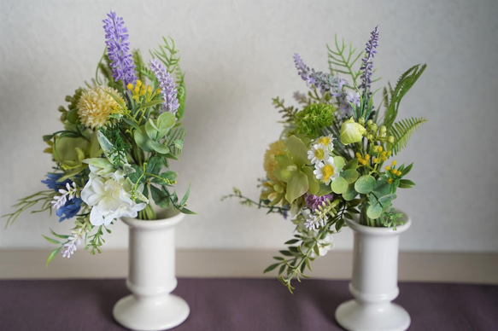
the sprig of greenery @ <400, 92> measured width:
2 cm
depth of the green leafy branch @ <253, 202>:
87 cm
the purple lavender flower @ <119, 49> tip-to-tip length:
7 cm
